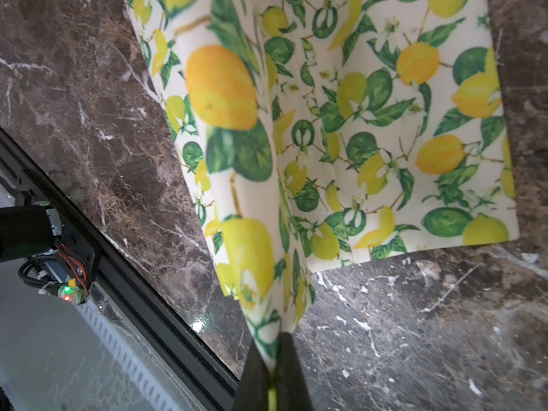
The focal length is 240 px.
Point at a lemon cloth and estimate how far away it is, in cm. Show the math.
Location: (330, 101)
Edges: (187, 184), (498, 82)
Span in pixels = sqrt((498 - 187)**2 + (184 - 82)**2) = 327 px
Real span ~ 23.6 cm
Distance from the camera = focal length * real span / span in pixels = 240 * 23.6 / 327 = 17.3 cm
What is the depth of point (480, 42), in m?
0.136
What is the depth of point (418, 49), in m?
0.149
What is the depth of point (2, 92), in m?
0.379
